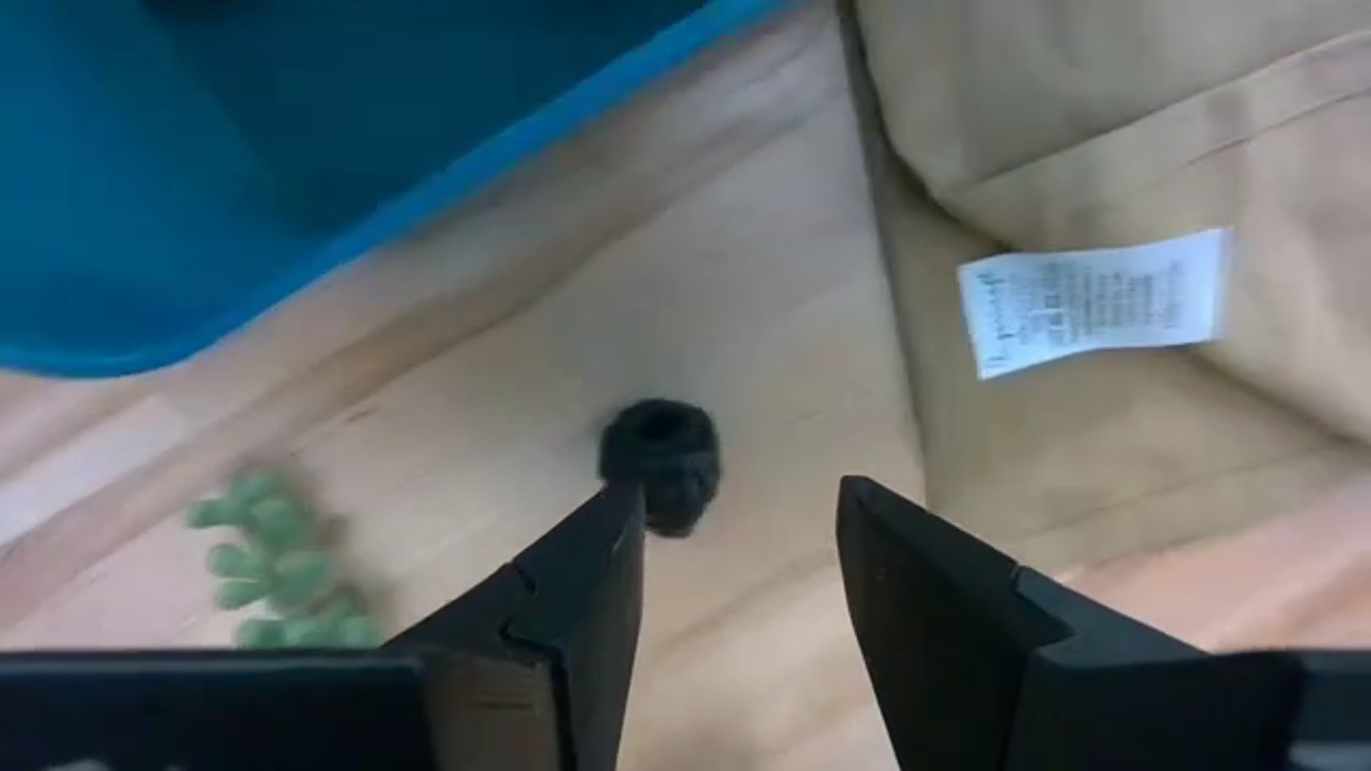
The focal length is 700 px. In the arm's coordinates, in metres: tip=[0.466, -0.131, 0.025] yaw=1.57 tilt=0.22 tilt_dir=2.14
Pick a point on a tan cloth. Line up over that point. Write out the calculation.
Tan cloth: at (1110, 452)
Spot straight below the gripper: (720, 462)
Offset right in the image ≈ 0.092 m
Offset up in the image ≈ -0.006 m
Image right, in the arm's axes = (cos(yaw), sin(yaw)) = (cos(1.57), sin(1.57)) = (0.001, 1.000)
Image up, in the arm's axes = (-sin(yaw), cos(yaw)) = (-1.000, 0.001)
Move = offset right × image right + offset up × image up = 0.092 × (0.001, 1.000) + (-0.006) × (-1.000, 0.001) = (0.006, 0.092) m
New position = tip + move = (0.466, -0.131) + (0.006, 0.092) = (0.472, -0.039) m
Length of the move = √(0.006² + 0.092²) = 0.092 m
Lined up before moving (within 0.02 m)? 0.092 ≥ 0.02, so no
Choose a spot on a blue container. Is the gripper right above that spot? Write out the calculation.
Blue container: at (240, 135)
Spot straight below the gripper: (720, 462)
Offset right in the image ≈ -0.079 m
Offset up in the image ≈ 0.059 m
Image right, in the arm's axes = (cos(yaw), sin(yaw)) = (cos(1.57), sin(1.57)) = (0.001, 1.000)
Image up, in the arm's axes = (-sin(yaw), cos(yaw)) = (-1.000, 0.001)
Move = offset right × image right + offset up × image up = -0.079 × (0.001, 1.000) + 0.059 × (-1.000, 0.001) = (-0.059, -0.079) m
New position = tip + move = (0.466, -0.131) + (-0.059, -0.079) = (0.407, -0.210) m
Length of the move = √((-0.059)² + (-0.079)²) = 0.099 m
Lined up (within 0.02 m)? 0.099 ≥ 0.02, so no
